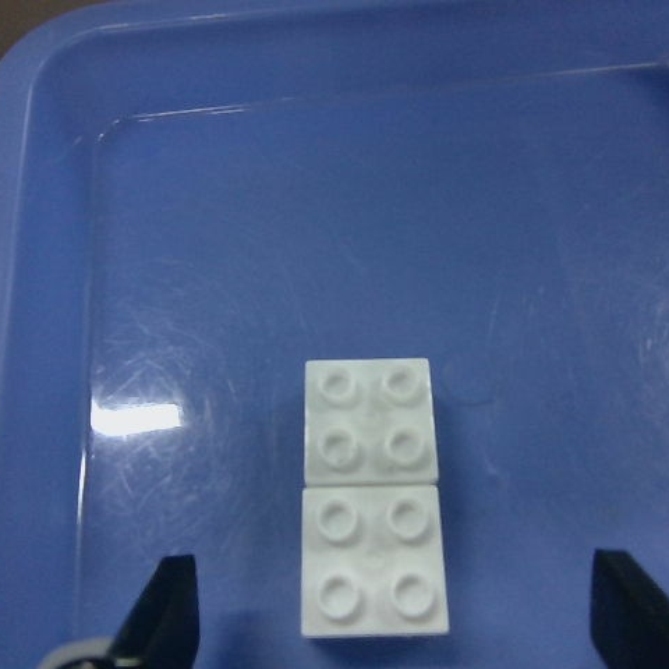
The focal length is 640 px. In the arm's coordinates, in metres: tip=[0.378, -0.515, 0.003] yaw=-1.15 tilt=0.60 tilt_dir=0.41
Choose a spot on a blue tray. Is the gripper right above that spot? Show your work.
Blue tray: at (527, 195)
Spot straight below the gripper: (391, 572)
Error right in the image ≈ 0.050 m
Error up in the image ≈ 0.118 m
Image right, in the arm's axes = (cos(yaw), sin(yaw)) = (cos(-1.15), sin(-1.15)) = (0.408, -0.913)
Image up, in the arm's axes = (-sin(yaw), cos(yaw)) = (0.913, 0.408)
Move = error right × image right + error up × image up = 0.050 × (0.408, -0.913) + 0.118 × (0.913, 0.408) = (0.128, 0.002) m
New position = tip + move = (0.378, -0.515) + (0.128, 0.002) = (0.506, -0.513) m
Length of the move = √(0.128² + 0.002²) = 0.128 m
Lined up (within 0.02 m)? 0.128 ≥ 0.02, so no
